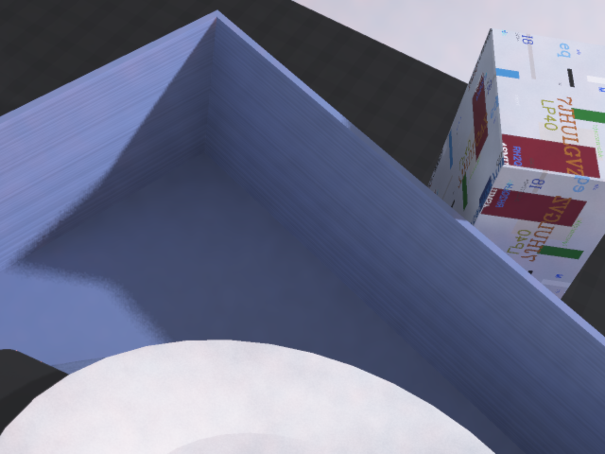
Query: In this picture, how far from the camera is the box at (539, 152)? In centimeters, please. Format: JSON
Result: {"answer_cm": 44.1}
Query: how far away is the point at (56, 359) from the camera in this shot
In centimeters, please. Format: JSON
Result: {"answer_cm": 51.7}
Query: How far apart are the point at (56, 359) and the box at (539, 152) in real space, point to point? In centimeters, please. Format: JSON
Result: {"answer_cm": 28.2}
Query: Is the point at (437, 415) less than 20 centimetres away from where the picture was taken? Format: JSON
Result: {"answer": false}
